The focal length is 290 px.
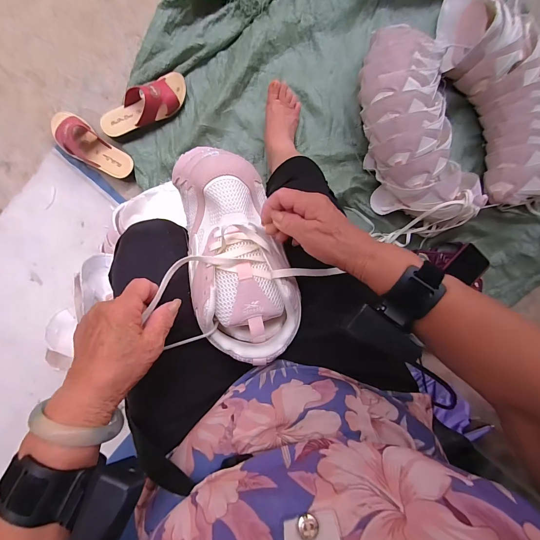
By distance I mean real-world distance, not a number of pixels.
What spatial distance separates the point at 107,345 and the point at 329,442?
0.200 meters

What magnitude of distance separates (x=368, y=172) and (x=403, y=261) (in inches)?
20.76

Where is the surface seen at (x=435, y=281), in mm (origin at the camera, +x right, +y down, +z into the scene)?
(141, 10, 248)

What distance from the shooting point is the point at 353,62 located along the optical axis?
0.758 metres

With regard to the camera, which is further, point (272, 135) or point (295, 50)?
point (295, 50)

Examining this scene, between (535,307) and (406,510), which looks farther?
(535,307)

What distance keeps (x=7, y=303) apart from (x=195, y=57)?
2.491 feet

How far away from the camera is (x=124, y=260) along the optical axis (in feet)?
1.182

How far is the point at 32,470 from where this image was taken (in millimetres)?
205

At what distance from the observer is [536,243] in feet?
2.468

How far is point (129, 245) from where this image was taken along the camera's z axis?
1.182ft

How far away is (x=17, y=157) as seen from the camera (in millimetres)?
722

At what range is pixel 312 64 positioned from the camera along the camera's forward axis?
742 millimetres

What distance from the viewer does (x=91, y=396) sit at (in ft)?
0.726

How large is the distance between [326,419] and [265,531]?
0.378 ft

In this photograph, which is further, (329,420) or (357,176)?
(357,176)

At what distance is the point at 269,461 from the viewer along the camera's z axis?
232mm

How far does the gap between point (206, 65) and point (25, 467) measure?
846 mm

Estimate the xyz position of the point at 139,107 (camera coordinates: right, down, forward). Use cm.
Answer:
(-31.1, -38.8, 69.6)

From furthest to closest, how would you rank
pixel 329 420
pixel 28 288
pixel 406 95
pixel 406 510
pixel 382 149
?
pixel 28 288, pixel 382 149, pixel 406 95, pixel 329 420, pixel 406 510

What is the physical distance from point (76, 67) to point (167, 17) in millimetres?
262

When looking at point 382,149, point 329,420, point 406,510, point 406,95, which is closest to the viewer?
point 406,510

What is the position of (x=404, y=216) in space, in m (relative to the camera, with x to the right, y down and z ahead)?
(0.339, -0.134, 0.734)
